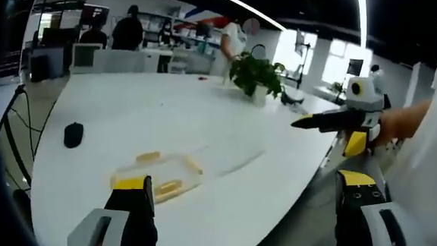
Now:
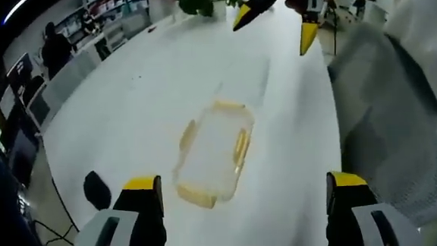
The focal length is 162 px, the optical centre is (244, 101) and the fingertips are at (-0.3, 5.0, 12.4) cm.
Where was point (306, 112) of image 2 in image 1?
[247, 208]
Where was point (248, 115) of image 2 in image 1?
[198, 179]
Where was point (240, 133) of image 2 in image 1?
[175, 181]
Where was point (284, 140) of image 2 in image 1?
[204, 212]
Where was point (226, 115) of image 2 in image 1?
[184, 167]
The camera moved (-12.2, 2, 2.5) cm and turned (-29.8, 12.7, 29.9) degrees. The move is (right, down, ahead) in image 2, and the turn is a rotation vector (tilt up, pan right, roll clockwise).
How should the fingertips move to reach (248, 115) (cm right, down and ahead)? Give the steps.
Same point in image 1: (198, 179)
Lens distortion: noticeable, but triangulation still works here
Corrected for the turn = (198, 179) rotated by (29.8, -12.7, -29.9) degrees = (189, 115)
Shift in x = 189 - 248 = -59 px
Pixels from centre = 189 - 244 = -55 px
Depth = (focal length · move right - pixels from centre · move ahead) / shift = (162 · (-12.2) - (-55) · 2.5) / (-59) = (-1976.4 - (-137.5)) / (-59) = -1838.9 / (-59) = 31.2 cm
Right of the camera = (x - centre x) · depth / focal length = (248 - 244) · 31.2 / 162 = 0.8 cm
Down from the camera = (y - centre y) · depth / focal length = (115 - 101) · 31.2 / 162 = 2.7 cm
Offset = (right, down, depth) - fingertips = (0.8, 2.7, 31.2) - (-0.3, 5.0, 12.4) = (1.1, -2.3, 18.8) cm
Between the fingers? no
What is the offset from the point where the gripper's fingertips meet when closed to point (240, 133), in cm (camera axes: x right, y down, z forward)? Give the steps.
Same point in image 1: (175, 181)
Lens distortion: noticeable, but triangulation still works here
Corrected for the turn = (175, 181) rotated by (29.8, -12.7, -29.9) degrees = (171, 127)
Shift in x = 171 - 240 = -69 px
Pixels from centre = 171 - 244 = -73 px
Depth = (focal length · move right - pixels from centre · move ahead) / shift = (162 · (-12.2) - (-73) · 2.5) / (-69) = (-1976.4 - (-182.5)) / (-69) = -1793.9 / (-69) = 26.0 cm
Right of the camera = (x - centre x) · depth / focal length = (240 - 244) · 26.0 / 162 = -0.6 cm
Down from the camera = (y - centre y) · depth / focal length = (133 - 101) · 26.0 / 162 = 5.1 cm
Offset = (right, down, depth) - fingertips = (-0.6, 5.1, 26.0) - (-0.3, 5.0, 12.4) = (-0.3, 0.1, 13.6) cm
Between the fingers? no
